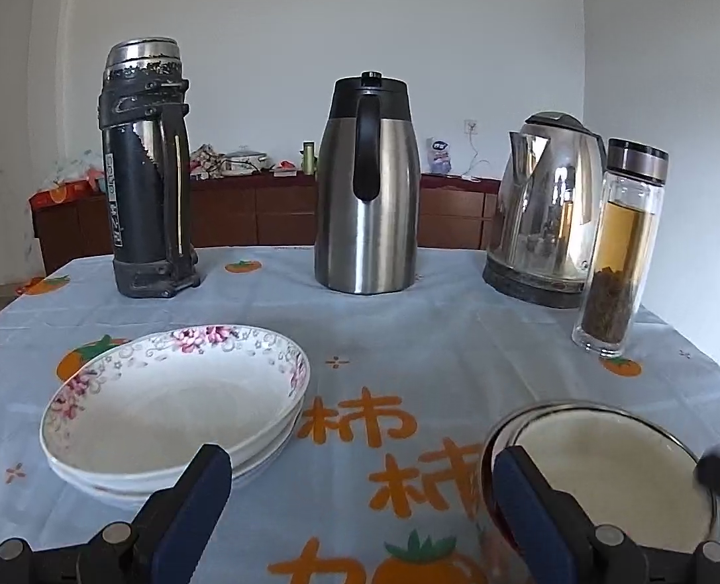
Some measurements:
Judging by eye, the pale blue tablecloth at <422, 315> is 427 millimetres from the camera.
The Euclidean distance from the pale blue tablecloth at <422, 315> to the point at <288, 557> measures 299 millimetres.
In the real scene, the point at <425, 60> and the point at <524, 216> are separated by 2140 millimetres, point to point.
The point at <252, 498> sits 199 millimetres from the camera.
The camera is separated from the point at <440, 124> by 2310 millimetres.
The range from the camera to the point at <518, 265> is 493 millimetres.
Subtracting the depth of the point at <288, 557> from that of the point at <524, 216> gives 316 millimetres.
With the point at <276, 510> set to zero depth, the point at <425, 60> sits at 1967 millimetres.
